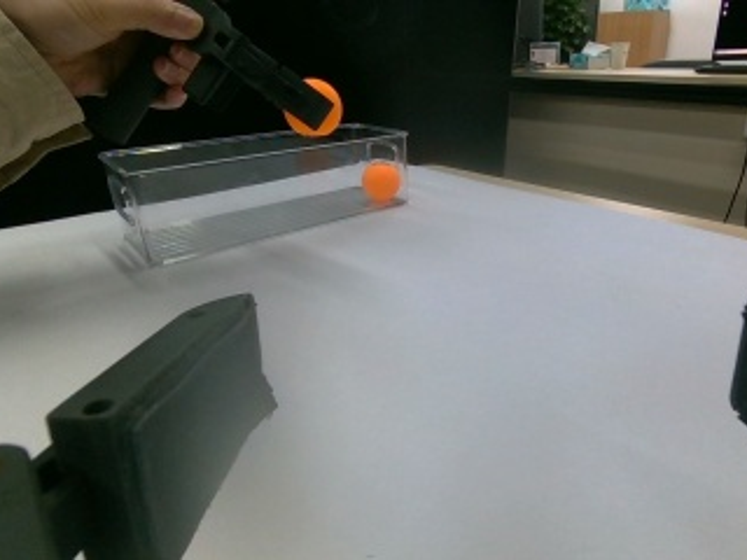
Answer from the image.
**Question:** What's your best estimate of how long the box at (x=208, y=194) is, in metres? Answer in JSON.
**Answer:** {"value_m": 0.249}

